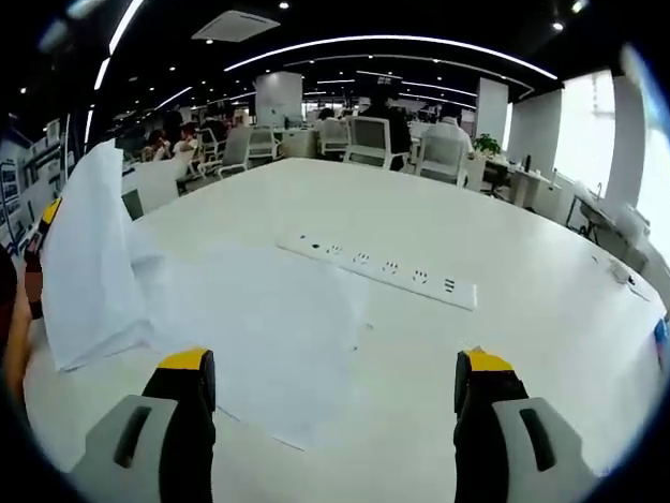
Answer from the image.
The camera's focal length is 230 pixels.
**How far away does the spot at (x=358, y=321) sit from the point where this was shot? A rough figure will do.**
225 mm

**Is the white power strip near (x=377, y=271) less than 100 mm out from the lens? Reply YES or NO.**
NO

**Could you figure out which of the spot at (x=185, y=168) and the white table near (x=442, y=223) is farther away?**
the spot at (x=185, y=168)

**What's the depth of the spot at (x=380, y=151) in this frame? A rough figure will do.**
1898 mm

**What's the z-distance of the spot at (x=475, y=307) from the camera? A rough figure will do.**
235 mm

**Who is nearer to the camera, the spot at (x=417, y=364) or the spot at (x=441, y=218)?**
the spot at (x=417, y=364)

